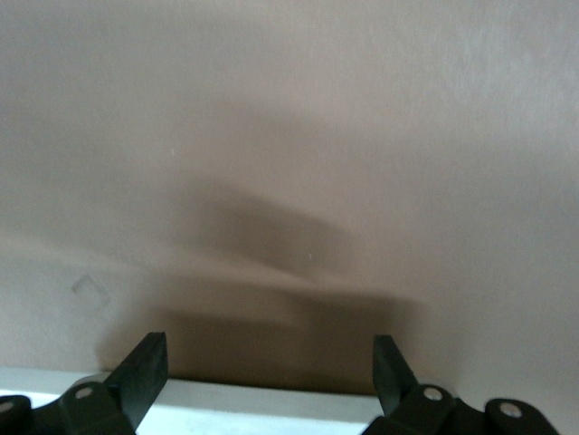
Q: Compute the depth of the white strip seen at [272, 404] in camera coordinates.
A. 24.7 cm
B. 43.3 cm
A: A.
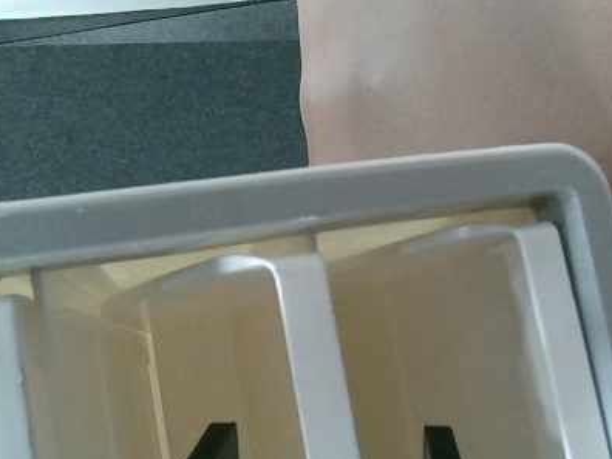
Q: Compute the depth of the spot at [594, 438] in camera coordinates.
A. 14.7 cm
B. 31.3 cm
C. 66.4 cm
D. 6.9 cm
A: A.
